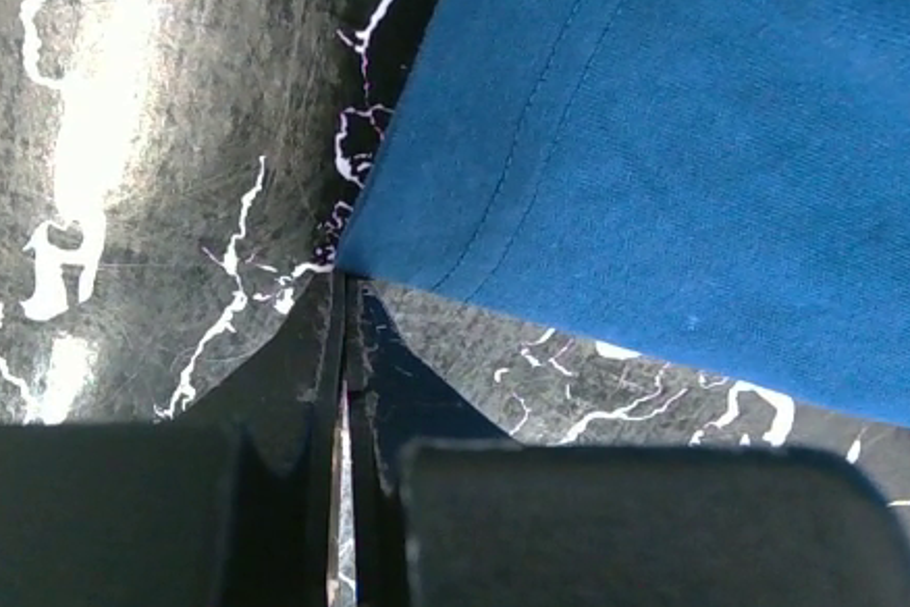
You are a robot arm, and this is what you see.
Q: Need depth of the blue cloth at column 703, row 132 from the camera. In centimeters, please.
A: The blue cloth sits 13 centimetres from the camera.
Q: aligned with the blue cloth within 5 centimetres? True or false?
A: false
